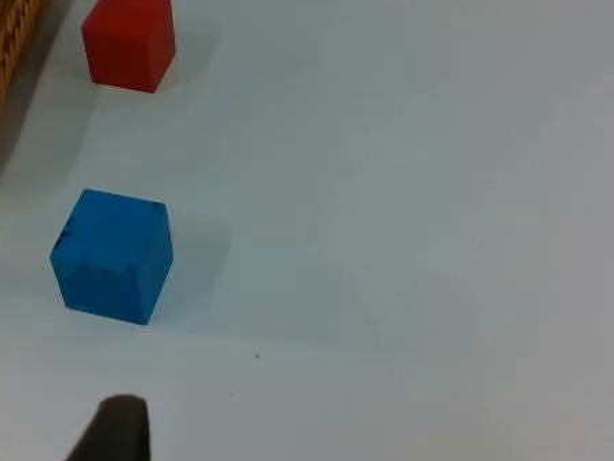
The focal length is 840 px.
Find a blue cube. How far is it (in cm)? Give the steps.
Position in the image: (113, 252)
Edge pixels: (99, 313), (125, 196)
Size in the image = sqrt((125 - 99)^2 + (313 - 196)^2) = 120 px
True size: about 6.6 cm
Distance from the camera = focal length * true size / size in the image = 840 * 6.6 / 120 = 46.2 cm
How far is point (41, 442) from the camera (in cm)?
42.0
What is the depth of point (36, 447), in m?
0.419
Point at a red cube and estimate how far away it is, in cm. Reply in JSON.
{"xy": [128, 25], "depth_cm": 55.5}
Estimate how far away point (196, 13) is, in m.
0.637
